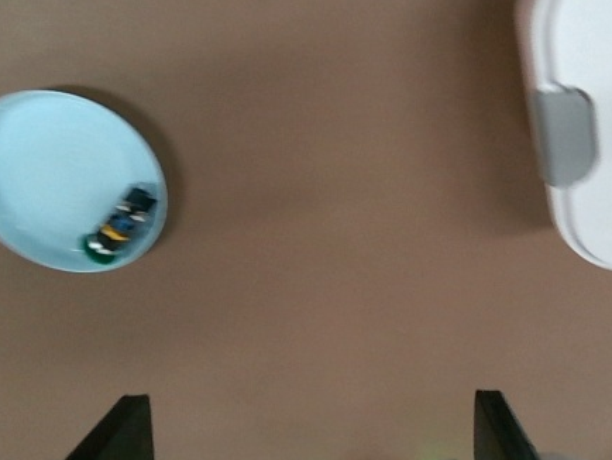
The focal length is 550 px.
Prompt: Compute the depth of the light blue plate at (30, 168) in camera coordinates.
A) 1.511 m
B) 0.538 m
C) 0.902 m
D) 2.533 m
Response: B) 0.538 m

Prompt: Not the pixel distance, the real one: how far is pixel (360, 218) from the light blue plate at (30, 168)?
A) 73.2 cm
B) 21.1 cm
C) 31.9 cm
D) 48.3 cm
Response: C) 31.9 cm

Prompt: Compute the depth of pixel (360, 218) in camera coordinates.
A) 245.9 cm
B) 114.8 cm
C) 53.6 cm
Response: C) 53.6 cm

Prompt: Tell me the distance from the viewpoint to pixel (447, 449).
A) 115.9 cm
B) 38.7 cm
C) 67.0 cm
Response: C) 67.0 cm

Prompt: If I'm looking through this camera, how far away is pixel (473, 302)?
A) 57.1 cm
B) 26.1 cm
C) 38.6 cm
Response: A) 57.1 cm

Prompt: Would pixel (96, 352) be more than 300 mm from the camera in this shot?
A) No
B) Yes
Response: B) Yes

